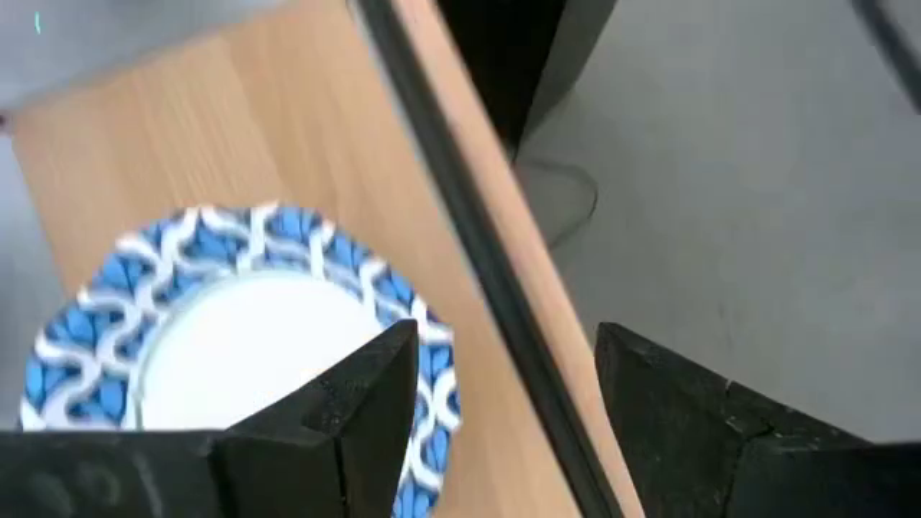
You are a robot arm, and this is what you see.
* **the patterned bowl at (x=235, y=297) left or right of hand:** left
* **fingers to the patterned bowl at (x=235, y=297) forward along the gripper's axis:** 0.071 metres
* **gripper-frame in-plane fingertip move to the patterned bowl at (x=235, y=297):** 0.101 metres left / 0.022 metres down
